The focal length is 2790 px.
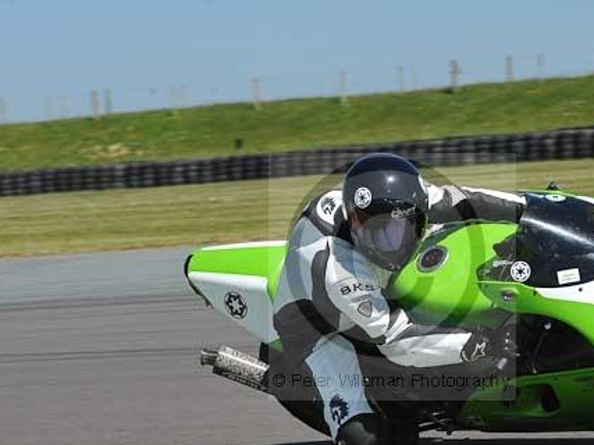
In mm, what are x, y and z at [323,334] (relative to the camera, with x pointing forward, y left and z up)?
(13402, -127, -538)

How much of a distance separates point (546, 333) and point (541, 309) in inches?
8.6

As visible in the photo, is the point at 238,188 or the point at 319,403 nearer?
the point at 319,403

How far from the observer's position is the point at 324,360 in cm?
1334

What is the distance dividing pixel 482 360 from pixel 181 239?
2602cm

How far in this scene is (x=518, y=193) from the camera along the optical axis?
1295cm

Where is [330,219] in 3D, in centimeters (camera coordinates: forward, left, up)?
(1300, -16, 2)

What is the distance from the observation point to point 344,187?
41.0ft

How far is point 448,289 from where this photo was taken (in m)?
12.6

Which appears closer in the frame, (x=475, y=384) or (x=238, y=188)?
(x=475, y=384)

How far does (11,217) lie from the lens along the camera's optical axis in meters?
52.2

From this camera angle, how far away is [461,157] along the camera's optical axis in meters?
14.4

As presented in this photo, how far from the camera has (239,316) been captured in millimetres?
14066

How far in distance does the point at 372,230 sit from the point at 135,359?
786 centimetres

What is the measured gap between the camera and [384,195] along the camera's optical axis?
482 inches

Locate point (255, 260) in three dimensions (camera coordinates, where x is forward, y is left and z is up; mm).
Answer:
(14077, 210, -193)

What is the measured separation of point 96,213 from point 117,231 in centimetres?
797

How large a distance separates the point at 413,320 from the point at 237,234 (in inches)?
1038

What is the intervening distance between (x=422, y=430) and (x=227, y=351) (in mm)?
1052

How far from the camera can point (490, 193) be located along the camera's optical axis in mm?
13052
